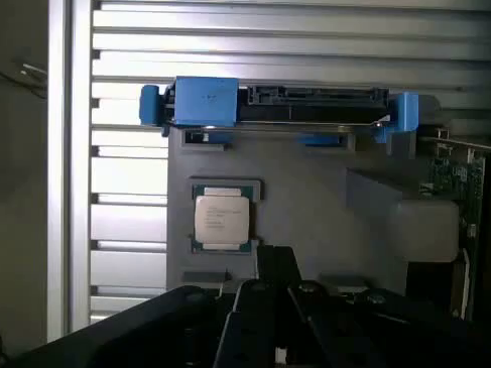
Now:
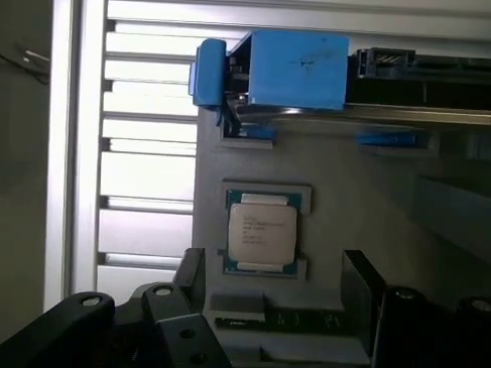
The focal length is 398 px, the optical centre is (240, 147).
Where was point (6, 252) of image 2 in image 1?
[10, 255]
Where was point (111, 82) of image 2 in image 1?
[97, 100]
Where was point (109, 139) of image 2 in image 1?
[97, 147]
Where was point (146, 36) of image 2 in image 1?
[125, 62]
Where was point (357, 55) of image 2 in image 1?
[248, 89]
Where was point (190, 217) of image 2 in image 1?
[165, 208]
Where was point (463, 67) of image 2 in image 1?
[316, 95]
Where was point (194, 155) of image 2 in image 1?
[167, 158]
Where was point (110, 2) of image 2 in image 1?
[95, 35]
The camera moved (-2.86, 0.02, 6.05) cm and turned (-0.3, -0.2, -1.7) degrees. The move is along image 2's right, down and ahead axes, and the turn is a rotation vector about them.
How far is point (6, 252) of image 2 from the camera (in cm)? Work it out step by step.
In image 1: (10, 255)
Lens distortion: small
Without the rotation = (10, 255) rotated by (0.3, 0.2, 1.7) degrees = (9, 246)
Shift in y = 246 - 252 = -6 px, too small to triangulate
Depth ~ 111.2 cm
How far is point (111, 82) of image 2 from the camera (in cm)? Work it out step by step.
In image 1: (97, 100)
Lens distortion: small
Without the rotation = (97, 100) rotated by (0.3, 0.2, 1.7) degrees = (100, 94)
Shift in y = 94 - 82 = 12 px
Pixels from centre = 94 - 147 = -53 px
Depth = (focal length * move down - pixels from centre * move ahead) / shift = (398 * 0.02 - (-53) * 6.05) / 12 = (7.96 - (-320.65)) / 12 = 328.61 / 12 = 27.4 cm
